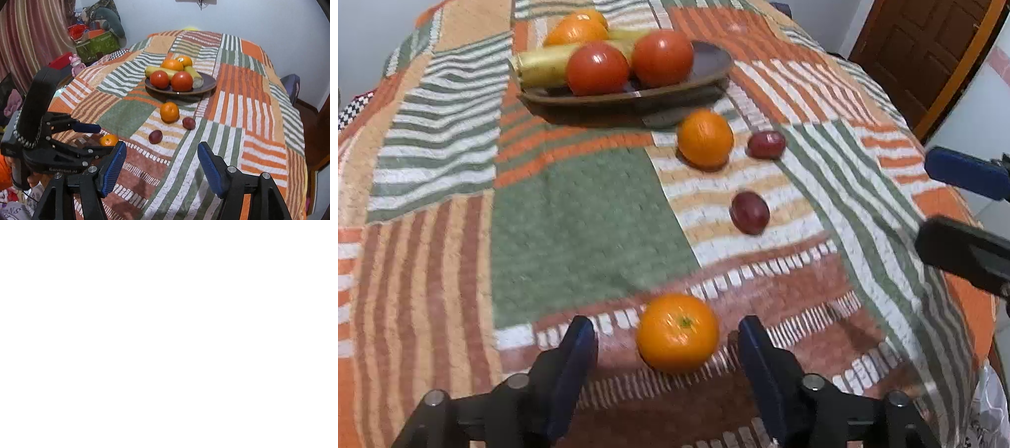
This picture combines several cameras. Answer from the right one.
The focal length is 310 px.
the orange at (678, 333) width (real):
3 centimeters.
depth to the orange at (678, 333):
11 centimeters.
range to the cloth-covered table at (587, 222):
17 centimeters.
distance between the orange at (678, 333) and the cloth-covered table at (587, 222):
9 centimeters.
